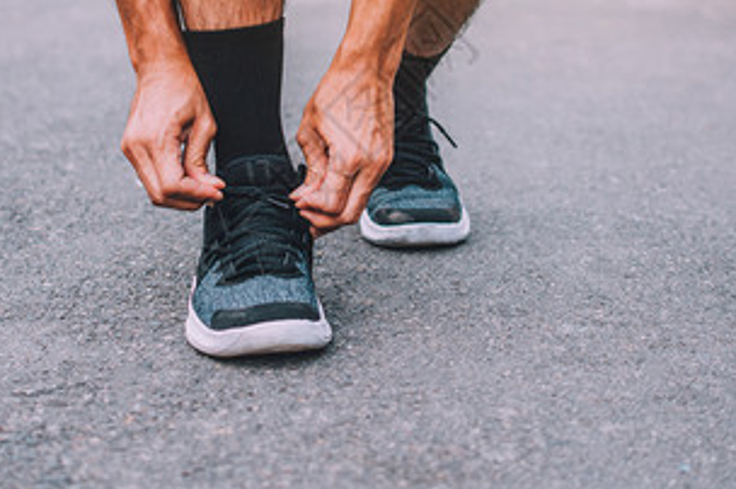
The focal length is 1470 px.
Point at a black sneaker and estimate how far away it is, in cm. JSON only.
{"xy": [255, 267], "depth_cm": 112.3}
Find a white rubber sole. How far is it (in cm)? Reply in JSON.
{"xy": [257, 335], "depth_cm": 107.3}
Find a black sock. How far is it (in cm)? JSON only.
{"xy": [243, 88], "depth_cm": 115.6}
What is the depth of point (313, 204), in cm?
110.1
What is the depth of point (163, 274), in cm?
123.6
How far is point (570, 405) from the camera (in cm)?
102.2
